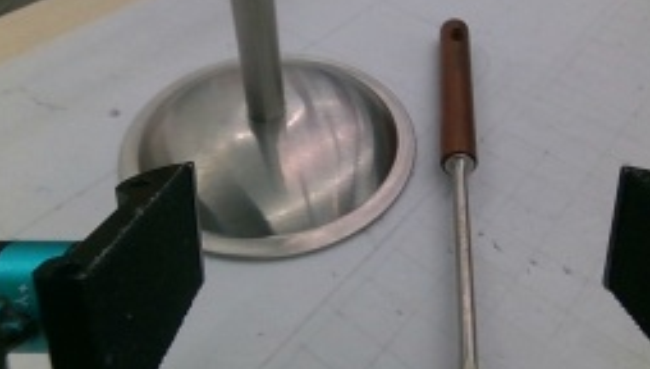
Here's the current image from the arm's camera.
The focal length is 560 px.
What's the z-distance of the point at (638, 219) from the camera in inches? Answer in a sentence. The distance from the camera to the point at (638, 219) comes out to 3.6 inches.
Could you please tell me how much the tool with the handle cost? I'm sorry, but I can't tell its price from a photo.
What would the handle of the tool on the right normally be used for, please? It is normally used for gripping the tool by hand.
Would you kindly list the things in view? I can see a round shiny metal base with an upright post, a tool with a brown handle and a metal shaft, black gripper fingers with a teal part on the left, and a pale marked surface.
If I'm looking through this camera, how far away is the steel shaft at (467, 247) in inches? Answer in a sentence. From where the picture was taken, the steel shaft at (467, 247) is about 8.9 inches away.
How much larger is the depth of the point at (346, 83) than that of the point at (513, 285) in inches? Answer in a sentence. The point at (346, 83) sits deeper in the scene than the point at (513, 285), by 3.4 inches.
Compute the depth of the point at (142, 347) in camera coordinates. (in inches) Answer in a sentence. The point at (142, 347) sits 3.2 inches from the camera.
